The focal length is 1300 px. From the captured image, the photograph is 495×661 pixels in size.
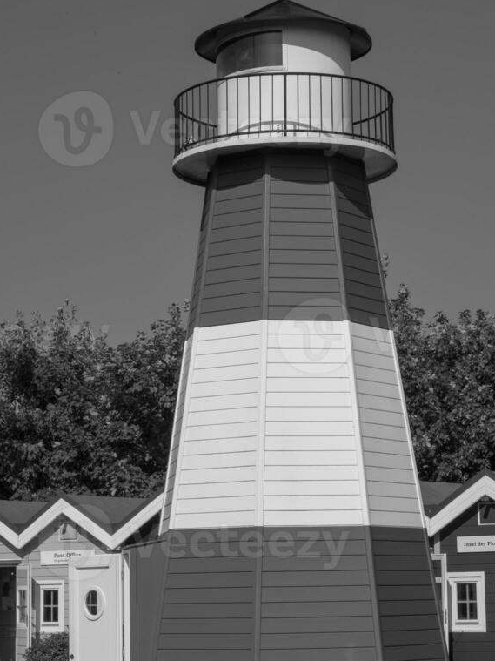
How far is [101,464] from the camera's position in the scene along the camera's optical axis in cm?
4136

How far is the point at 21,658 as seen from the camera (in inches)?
1142

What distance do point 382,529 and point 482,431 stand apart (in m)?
24.3

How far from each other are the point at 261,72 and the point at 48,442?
29.0 metres

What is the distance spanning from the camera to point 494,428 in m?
38.9

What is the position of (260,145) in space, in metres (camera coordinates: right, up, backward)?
(0.17, 2.35, -16.53)

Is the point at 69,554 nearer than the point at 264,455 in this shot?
No

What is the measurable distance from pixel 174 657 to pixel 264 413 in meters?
3.10

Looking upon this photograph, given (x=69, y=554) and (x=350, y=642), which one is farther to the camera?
(x=69, y=554)

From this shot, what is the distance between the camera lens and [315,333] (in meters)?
16.1

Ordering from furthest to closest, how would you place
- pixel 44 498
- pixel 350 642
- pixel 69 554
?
pixel 44 498 → pixel 69 554 → pixel 350 642

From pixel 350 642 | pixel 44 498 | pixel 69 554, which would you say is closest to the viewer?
pixel 350 642

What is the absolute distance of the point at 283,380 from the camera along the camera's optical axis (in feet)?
51.9

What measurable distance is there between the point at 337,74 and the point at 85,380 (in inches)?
1096

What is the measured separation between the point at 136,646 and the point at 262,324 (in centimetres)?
430

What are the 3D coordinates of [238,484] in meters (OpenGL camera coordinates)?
(-0.10, -1.86, -15.60)

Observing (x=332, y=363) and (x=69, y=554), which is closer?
(x=332, y=363)

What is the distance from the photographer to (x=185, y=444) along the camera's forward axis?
1617cm

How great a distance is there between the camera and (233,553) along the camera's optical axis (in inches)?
606

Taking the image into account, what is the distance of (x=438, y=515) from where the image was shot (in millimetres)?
25644

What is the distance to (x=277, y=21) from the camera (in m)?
16.6

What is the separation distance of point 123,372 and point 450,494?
1651cm

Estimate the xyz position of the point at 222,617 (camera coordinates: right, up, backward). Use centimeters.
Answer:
(-30, -338, -1523)
